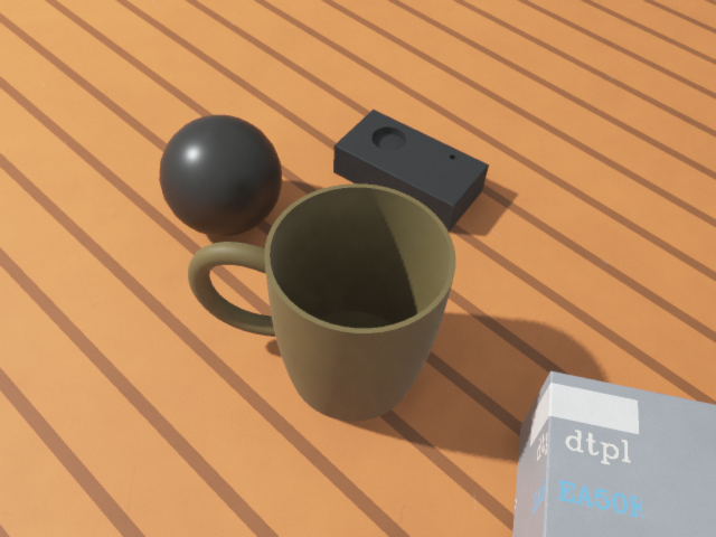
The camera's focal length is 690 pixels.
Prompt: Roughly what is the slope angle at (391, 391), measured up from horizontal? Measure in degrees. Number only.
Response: 84

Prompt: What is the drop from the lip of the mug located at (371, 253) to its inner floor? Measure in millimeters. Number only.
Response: 87

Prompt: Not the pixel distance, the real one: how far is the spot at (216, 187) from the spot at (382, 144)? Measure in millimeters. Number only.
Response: 120

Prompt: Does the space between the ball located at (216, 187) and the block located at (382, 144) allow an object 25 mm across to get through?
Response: Yes

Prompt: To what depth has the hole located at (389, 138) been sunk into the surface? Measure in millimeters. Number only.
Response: 5

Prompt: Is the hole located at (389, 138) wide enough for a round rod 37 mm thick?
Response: No

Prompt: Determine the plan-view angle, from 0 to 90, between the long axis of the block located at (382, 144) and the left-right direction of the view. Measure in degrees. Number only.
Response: 35

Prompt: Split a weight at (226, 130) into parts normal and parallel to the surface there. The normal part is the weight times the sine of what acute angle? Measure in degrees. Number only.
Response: 81

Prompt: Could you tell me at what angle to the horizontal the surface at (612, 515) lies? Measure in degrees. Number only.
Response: 0

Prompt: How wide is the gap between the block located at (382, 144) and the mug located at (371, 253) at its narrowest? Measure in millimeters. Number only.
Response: 70

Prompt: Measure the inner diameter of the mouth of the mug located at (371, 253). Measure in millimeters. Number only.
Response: 73

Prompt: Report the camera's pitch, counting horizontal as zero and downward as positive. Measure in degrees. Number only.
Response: 52

